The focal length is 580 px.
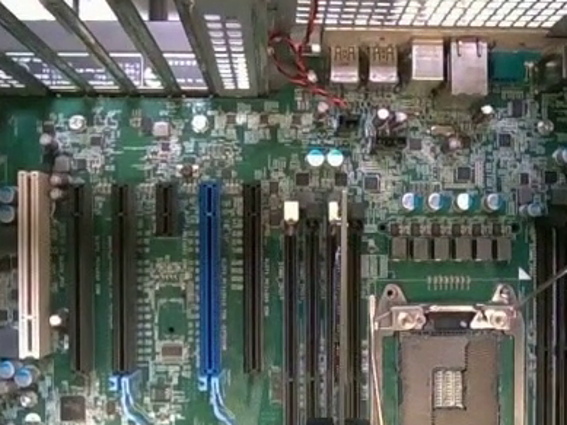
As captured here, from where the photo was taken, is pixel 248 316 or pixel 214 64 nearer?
pixel 214 64

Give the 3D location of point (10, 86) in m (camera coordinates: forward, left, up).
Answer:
(0.267, 0.124, 0.057)

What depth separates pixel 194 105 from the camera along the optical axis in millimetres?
283

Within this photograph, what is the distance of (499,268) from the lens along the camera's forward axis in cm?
27.9

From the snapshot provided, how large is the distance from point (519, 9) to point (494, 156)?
0.249ft

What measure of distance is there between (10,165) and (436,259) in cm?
21.0

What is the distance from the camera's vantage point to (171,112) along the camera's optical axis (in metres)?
0.283

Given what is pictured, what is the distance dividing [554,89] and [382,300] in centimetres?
13.4

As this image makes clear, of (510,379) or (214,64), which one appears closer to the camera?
(214,64)

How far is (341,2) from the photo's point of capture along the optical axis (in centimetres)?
22.4

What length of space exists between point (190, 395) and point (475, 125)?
0.630 feet

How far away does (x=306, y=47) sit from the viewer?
25.8cm

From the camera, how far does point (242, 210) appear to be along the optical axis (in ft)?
0.897

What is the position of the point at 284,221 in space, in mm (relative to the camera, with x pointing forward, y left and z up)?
(265, -1, -5)

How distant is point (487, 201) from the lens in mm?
274

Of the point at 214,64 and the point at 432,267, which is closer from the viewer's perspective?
the point at 214,64

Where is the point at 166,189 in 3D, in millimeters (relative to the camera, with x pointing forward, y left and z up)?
(271, 54, 10)

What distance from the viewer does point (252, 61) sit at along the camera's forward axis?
0.773 feet

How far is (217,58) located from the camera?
23.0 cm

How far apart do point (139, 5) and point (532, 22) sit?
162 mm

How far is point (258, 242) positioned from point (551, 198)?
14.6 cm
